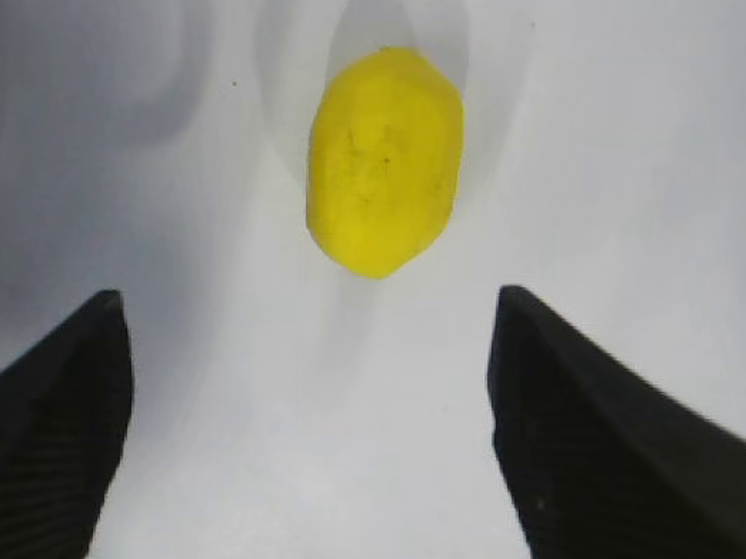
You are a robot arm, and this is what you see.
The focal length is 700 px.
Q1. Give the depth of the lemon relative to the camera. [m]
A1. 0.194 m

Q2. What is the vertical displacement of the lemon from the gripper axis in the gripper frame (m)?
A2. up by 0.001 m

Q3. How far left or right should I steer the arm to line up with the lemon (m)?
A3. right by 0.024 m

